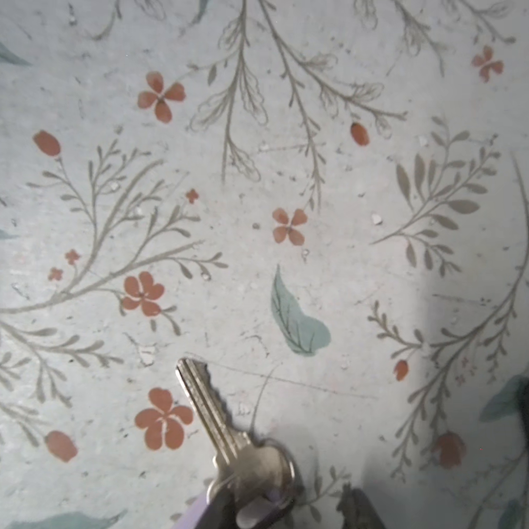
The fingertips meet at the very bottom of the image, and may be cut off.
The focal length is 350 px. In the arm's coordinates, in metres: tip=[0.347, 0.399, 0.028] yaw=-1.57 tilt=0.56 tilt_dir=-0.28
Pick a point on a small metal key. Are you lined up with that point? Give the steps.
Small metal key: pixel (255, 467)
Spot straight below the gripper: (279, 486)
Offset right in the picture: about -0.007 m
Offset up in the picture: about 0.006 m
Picture right, in the arm's axes = (cos(yaw), sin(yaw)) = (cos(-1.57), sin(-1.57)) = (0.001, -1.000)
Picture up, in the arm's axes = (-sin(yaw), cos(yaw)) = (1.000, 0.001)
Move = offset right * picture right + offset up * picture up = -0.007 * (0.001, -1.000) + 0.006 * (1.000, 0.001) = (0.006, 0.007) m
New position = tip + move = (0.347, 0.399) + (0.006, 0.007) = (0.353, 0.406) m
Distance to move = sqrt(0.006^2 + 0.007^2) = 0.009 m
Lined up (within 0.02 m)? 0.009 < 0.02, so yes
